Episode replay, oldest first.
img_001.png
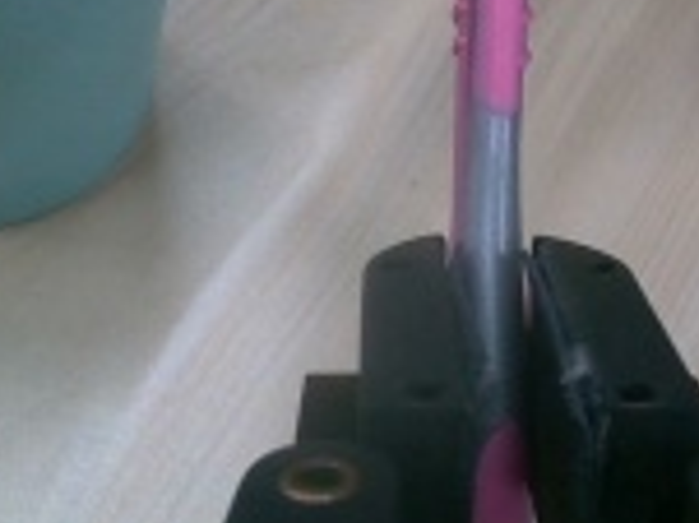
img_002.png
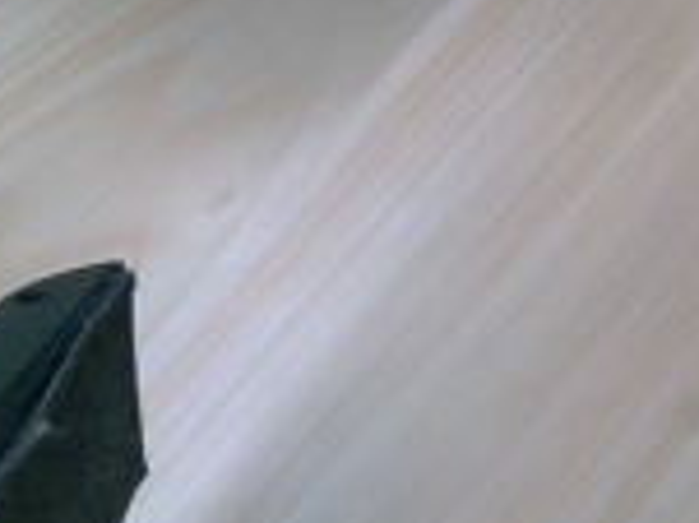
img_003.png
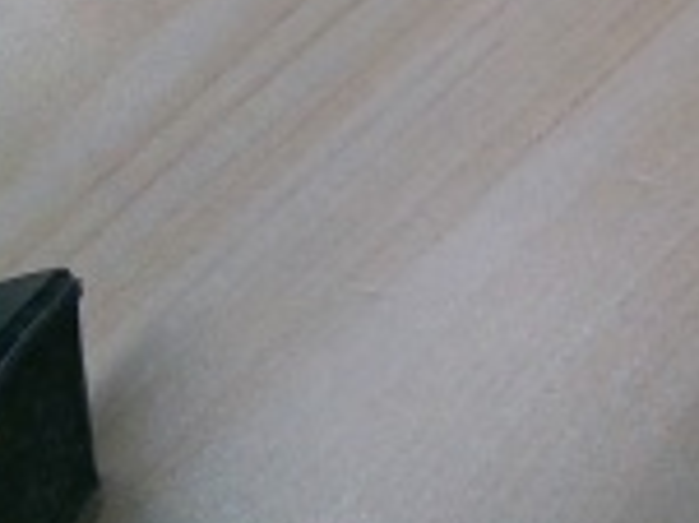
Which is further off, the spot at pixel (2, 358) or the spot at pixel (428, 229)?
The spot at pixel (428, 229).

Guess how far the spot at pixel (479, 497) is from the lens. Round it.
4 in.

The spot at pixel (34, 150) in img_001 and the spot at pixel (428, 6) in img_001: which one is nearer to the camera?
The spot at pixel (34, 150) in img_001.

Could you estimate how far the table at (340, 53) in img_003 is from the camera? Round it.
5 in.

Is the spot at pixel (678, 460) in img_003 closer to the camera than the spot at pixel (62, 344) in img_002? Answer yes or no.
No.

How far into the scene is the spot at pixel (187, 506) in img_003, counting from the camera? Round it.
4 in.

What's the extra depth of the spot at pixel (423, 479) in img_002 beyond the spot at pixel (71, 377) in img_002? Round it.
3 in.

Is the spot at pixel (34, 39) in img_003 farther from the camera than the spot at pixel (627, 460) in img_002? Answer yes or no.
No.

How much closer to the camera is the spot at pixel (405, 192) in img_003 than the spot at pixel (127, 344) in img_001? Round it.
3 in.

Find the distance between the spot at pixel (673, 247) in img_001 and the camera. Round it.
9 in.

